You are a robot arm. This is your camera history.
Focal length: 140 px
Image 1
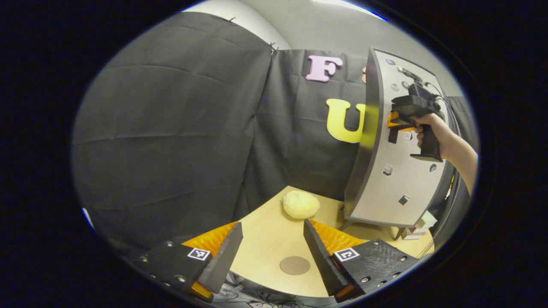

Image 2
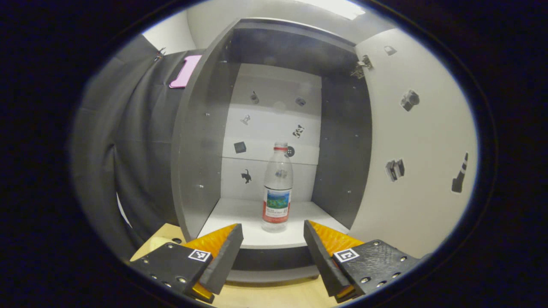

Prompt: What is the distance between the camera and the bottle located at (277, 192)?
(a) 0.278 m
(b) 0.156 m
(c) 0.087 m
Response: a

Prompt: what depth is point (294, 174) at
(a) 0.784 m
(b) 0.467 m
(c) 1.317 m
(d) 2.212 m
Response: b

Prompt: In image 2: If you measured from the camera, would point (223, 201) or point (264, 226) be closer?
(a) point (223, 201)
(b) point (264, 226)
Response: b

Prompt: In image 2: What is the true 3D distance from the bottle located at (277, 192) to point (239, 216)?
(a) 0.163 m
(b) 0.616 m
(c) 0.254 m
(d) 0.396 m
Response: a

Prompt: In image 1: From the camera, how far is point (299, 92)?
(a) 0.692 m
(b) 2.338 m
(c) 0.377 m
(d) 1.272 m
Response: a

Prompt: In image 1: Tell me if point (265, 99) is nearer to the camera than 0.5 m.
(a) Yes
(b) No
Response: b

